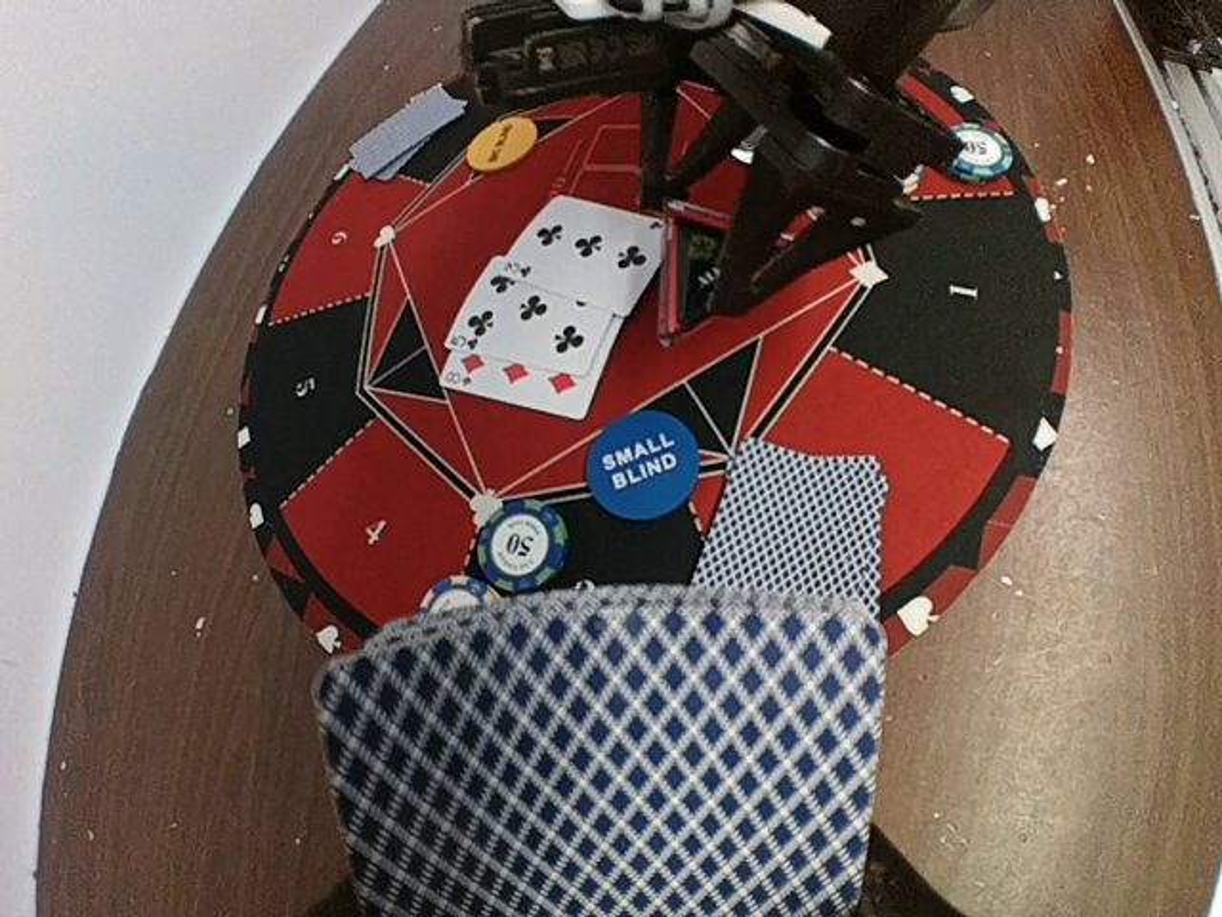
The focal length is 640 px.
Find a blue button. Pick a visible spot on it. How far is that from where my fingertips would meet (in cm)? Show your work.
Where the fingertips would meet: at (635, 811), depth ~ 9.3 cm
Blue button: at (642, 467), depth ~ 26.7 cm
Ahead = object depth - fingertip depth = 26.7 - 9.3 = 17.4 cm
Right of the fingertips ~ 0.5 cm
Down from the fingertips ~ -5.8 cm
Distance = sqrt(ahead**2 + right**2 + down**2) = sqrt(17.4**2 + 0.5**2 + (-5.8)**2) = 18.3 cm
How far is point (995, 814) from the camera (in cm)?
19.1
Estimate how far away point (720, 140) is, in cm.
23.5
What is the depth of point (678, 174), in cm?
24.4
